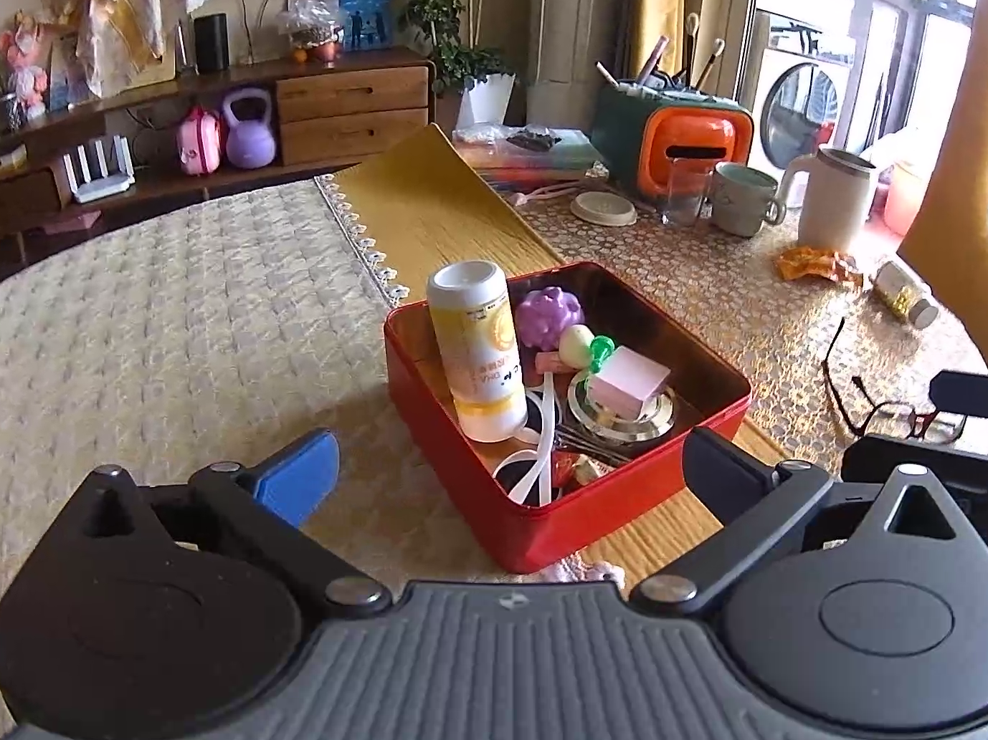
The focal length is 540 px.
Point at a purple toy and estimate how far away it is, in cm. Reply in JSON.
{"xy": [551, 309], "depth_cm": 38.5}
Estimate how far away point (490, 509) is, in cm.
25.5
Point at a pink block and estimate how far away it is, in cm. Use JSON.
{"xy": [630, 377], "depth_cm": 34.5}
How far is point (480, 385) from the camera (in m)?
0.301
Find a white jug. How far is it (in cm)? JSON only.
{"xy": [841, 180], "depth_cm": 55.1}
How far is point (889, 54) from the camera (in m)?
2.007
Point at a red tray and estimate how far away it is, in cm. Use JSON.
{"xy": [523, 539], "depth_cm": 24.6}
